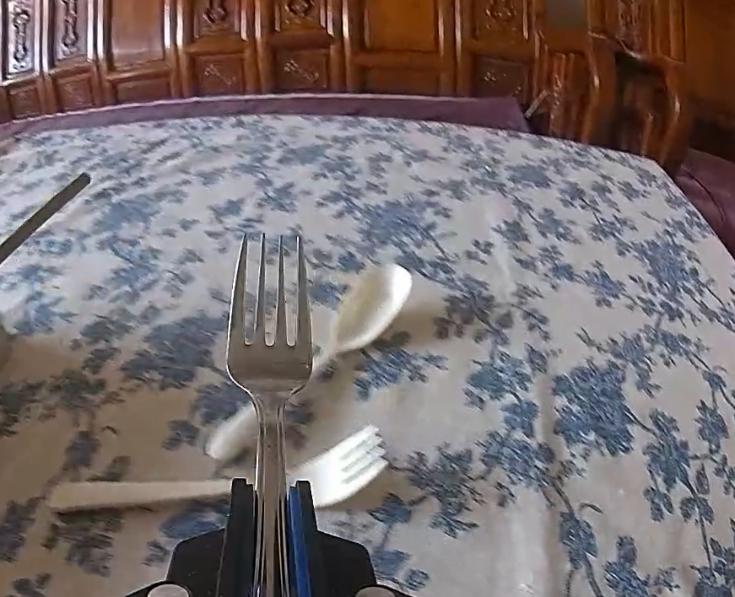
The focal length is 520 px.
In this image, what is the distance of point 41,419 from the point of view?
0.749 feet

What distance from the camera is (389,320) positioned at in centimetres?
29.2

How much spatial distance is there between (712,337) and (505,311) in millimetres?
160

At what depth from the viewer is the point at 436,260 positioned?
0.359 metres

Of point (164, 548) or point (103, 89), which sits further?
point (103, 89)

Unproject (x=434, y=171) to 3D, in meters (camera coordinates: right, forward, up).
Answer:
(0.067, 0.494, 0.123)

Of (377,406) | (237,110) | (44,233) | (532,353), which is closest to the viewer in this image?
(377,406)

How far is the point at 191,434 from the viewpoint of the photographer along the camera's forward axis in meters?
0.228

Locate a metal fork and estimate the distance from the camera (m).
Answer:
[265,349], 0.157 m

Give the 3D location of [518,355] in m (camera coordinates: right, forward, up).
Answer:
(0.085, 0.282, -0.029)

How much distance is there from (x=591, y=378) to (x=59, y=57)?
5.387 ft

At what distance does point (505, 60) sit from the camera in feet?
3.699

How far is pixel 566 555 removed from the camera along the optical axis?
7.23 inches

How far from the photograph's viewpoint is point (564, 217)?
0.428m

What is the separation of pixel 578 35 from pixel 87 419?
827 millimetres

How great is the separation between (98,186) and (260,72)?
0.880 m

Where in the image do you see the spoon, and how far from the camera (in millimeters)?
(362, 308), 298 millimeters

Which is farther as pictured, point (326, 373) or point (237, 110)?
point (237, 110)

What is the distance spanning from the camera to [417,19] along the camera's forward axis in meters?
1.126
